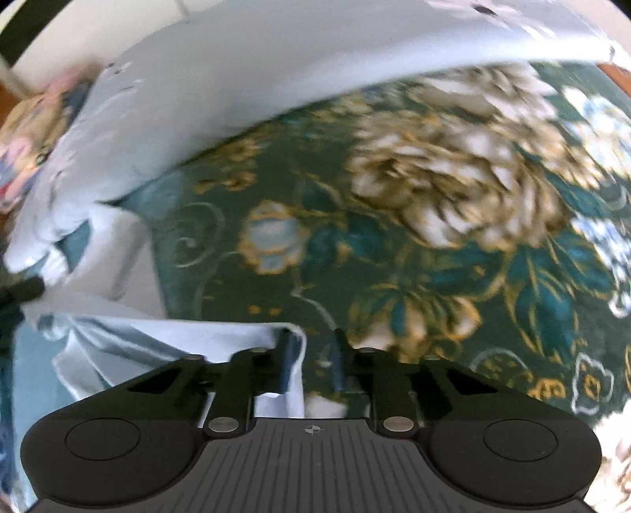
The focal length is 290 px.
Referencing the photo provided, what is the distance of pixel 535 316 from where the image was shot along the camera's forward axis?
18.2 centimetres

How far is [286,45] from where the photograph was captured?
1.216ft

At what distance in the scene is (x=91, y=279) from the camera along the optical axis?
1.126 ft

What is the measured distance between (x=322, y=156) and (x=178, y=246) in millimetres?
193

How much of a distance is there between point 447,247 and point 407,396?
19.0 centimetres

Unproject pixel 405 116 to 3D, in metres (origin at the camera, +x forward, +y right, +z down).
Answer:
(0.300, 0.109, -0.180)

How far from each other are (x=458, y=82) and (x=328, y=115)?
0.19m

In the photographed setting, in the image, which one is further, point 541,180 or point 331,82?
point 331,82

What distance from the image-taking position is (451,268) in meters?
0.22

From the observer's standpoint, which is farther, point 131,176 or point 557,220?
point 131,176

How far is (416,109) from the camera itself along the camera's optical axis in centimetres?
30.0

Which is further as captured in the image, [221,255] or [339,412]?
[221,255]

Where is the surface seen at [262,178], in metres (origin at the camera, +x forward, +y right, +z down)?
(0.319, -0.055, -0.102)

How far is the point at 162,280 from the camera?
306 mm

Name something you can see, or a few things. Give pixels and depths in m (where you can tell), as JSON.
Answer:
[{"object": "bed", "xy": [237, 71], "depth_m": 0.372}, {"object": "colourful floral cushion", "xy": [24, 150]}, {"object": "blanket", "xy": [394, 257], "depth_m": 0.238}]

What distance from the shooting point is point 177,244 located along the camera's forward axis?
12.59 inches

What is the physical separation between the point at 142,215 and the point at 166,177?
0.07 meters

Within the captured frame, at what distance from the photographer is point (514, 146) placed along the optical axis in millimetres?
245
